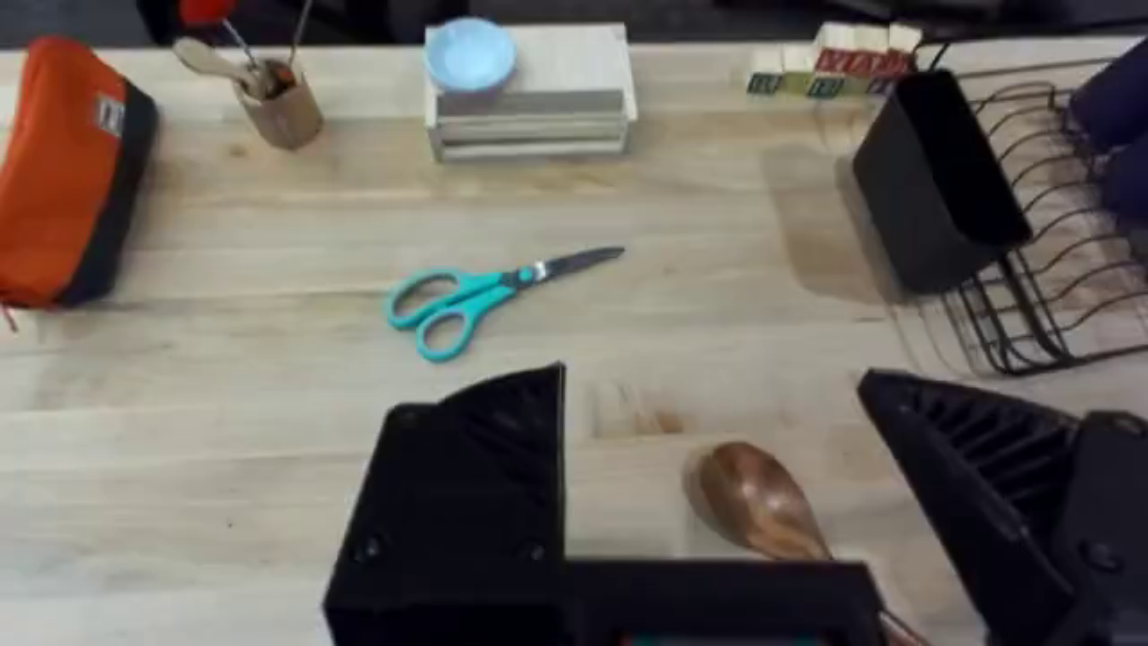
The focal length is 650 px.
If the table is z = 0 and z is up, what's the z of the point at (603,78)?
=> 51mm.
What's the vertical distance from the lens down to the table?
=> 513mm.
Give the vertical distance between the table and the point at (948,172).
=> 93mm.
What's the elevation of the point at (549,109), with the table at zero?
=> 38mm.
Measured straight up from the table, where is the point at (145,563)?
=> 0mm.
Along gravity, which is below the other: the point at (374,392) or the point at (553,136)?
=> The point at (374,392).
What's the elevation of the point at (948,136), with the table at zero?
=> 105mm.
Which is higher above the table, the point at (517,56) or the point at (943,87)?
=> The point at (943,87).
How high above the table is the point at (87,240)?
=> 34mm.
